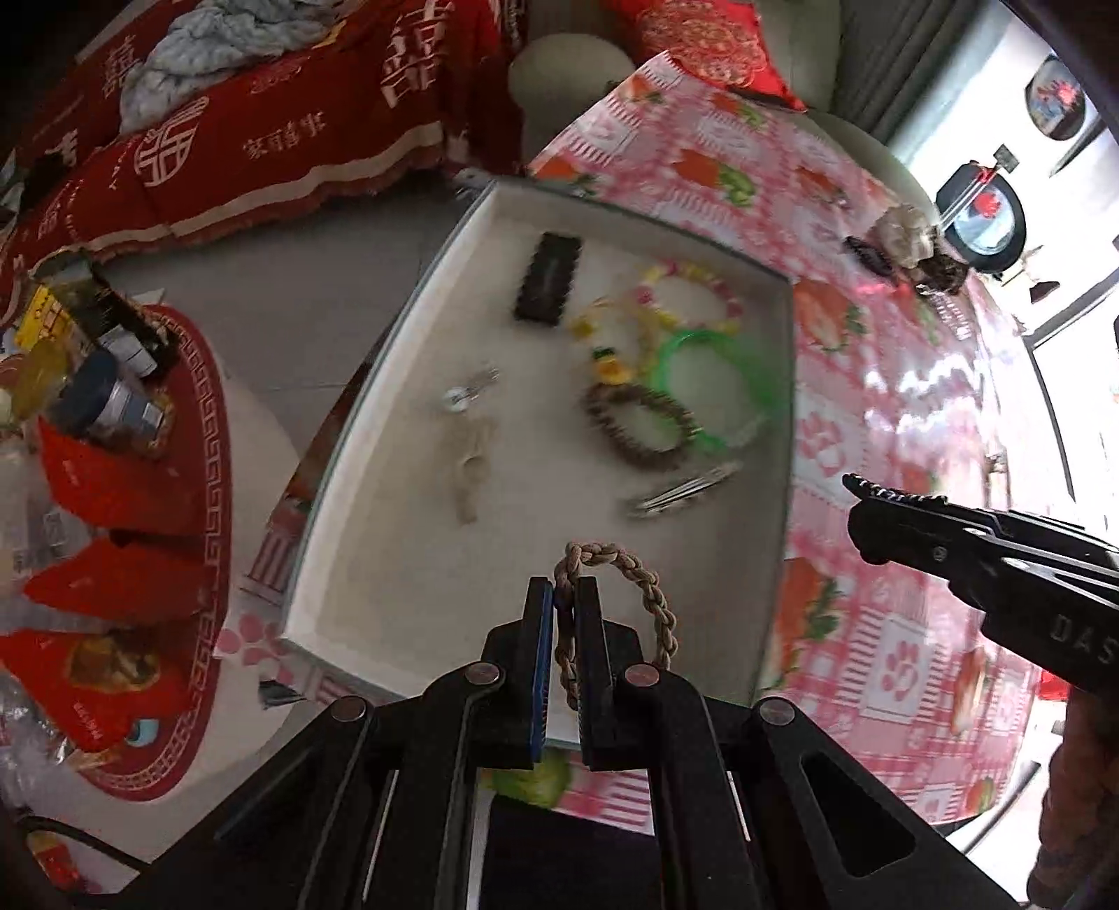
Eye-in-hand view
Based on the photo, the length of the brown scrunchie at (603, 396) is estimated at 5.8 centimetres.
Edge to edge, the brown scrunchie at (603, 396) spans 3.8 centimetres.
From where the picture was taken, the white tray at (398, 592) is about 18.8 centimetres away.
